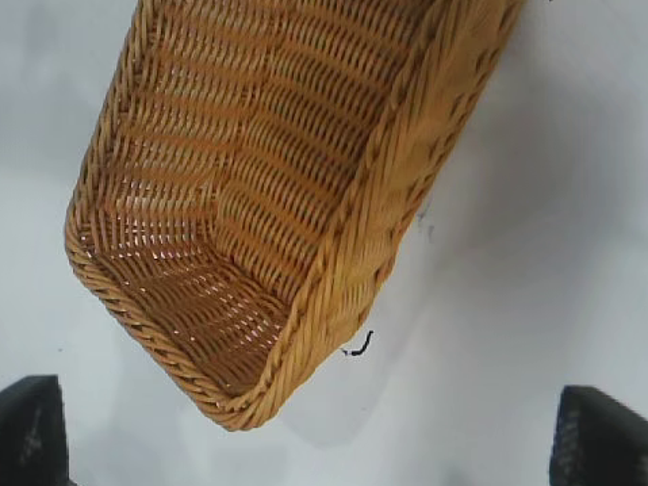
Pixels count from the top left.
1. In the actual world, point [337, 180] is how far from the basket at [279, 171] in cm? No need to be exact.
4 cm
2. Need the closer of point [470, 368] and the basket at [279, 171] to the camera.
point [470, 368]
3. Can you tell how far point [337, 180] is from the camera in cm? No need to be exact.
37 cm
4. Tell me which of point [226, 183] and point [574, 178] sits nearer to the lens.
point [574, 178]
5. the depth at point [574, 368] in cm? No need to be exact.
30 cm
